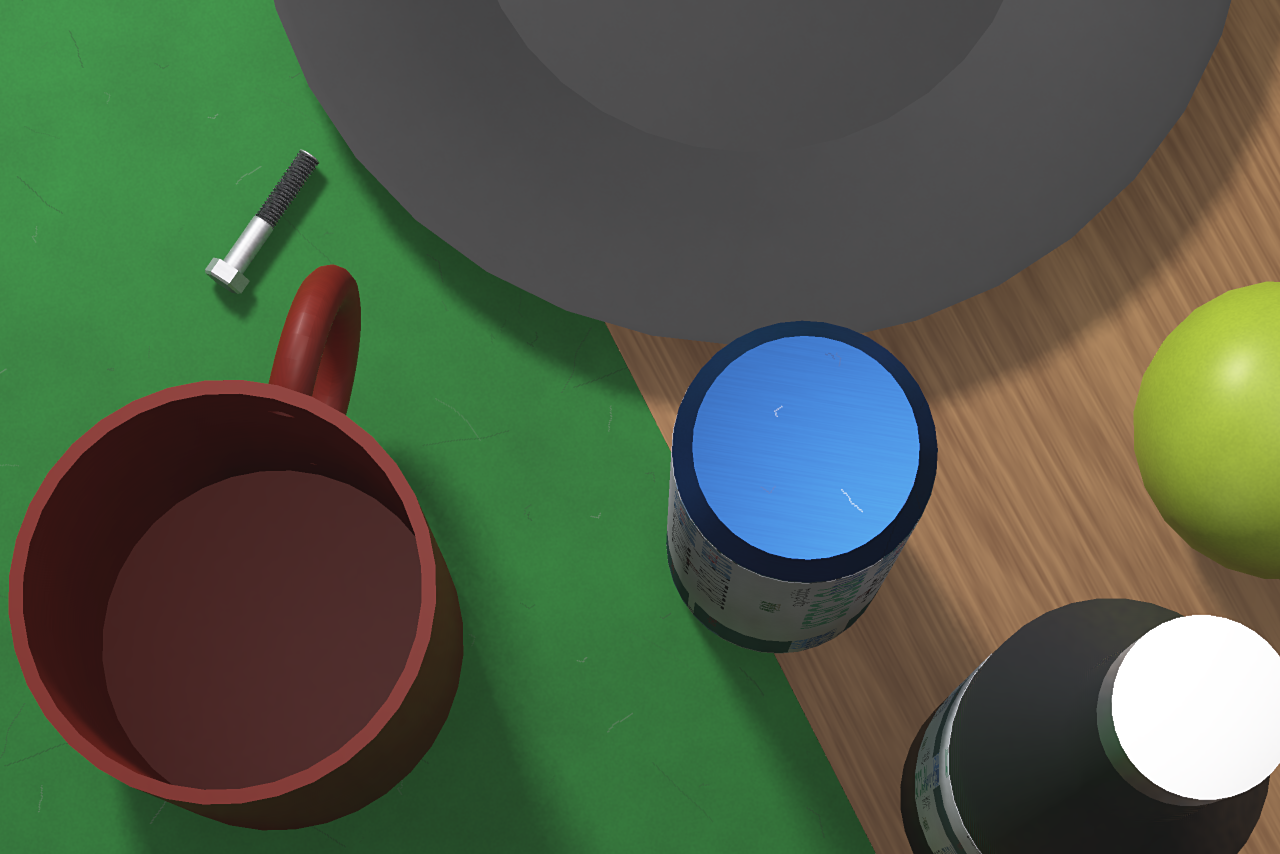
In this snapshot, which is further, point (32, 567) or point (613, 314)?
point (613, 314)

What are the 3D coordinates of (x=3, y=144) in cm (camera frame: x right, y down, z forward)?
(-15.8, -7.0, 74.8)

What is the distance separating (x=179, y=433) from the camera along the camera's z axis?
26.22 inches

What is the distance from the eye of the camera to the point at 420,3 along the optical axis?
2.440 feet

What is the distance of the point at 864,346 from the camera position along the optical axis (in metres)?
0.602

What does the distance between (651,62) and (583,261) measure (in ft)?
0.188

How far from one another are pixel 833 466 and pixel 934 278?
138mm

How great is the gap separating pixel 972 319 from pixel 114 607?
0.219 metres

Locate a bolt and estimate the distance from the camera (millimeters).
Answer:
[261,226], 737 millimeters

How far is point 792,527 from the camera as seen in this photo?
594 millimetres

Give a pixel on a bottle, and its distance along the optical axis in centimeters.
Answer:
[1101, 739], 50.5 centimeters

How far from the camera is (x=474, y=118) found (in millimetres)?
737

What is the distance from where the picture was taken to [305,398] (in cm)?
63.6

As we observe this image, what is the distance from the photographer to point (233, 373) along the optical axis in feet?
2.420

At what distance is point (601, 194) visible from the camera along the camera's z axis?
734 mm

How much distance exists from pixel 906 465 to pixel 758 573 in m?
0.036

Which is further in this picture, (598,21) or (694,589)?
(598,21)

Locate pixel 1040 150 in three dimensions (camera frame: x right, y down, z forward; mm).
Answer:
(97, -67, 733)
